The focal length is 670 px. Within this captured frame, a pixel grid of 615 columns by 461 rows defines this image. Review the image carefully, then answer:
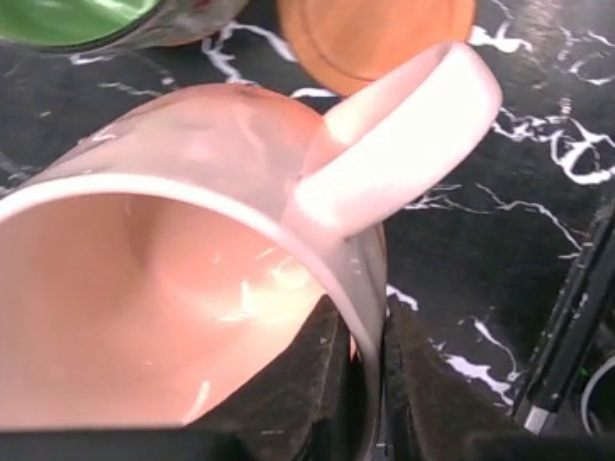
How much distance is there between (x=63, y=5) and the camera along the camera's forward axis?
0.887ft

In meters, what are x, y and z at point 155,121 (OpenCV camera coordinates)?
(-0.032, -0.023, 0.144)

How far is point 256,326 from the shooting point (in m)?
0.20

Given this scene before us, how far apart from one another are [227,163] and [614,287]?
27.5cm

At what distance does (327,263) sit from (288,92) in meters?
0.22

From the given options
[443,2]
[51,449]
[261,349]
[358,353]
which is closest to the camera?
[51,449]

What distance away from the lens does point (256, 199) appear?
0.381ft

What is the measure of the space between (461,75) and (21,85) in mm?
281

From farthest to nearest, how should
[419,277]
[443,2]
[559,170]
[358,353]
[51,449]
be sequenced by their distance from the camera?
[419,277] → [559,170] → [443,2] → [358,353] → [51,449]

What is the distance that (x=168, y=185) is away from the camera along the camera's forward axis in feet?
0.37

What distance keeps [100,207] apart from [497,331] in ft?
0.78

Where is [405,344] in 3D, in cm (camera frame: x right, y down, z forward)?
(1.7, 1.9, 11.2)

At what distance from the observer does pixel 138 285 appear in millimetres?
191

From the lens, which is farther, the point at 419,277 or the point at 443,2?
the point at 419,277

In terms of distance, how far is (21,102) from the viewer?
338 mm

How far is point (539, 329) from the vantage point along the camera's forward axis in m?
0.34

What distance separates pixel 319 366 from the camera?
103mm

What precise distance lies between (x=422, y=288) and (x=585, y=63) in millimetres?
137

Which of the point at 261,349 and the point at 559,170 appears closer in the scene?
the point at 261,349

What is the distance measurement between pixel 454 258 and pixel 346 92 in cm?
10.1

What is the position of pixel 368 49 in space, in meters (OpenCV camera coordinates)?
(0.029, -0.083, 0.307)

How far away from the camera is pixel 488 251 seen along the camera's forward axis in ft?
1.10

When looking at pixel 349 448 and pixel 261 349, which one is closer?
pixel 349 448
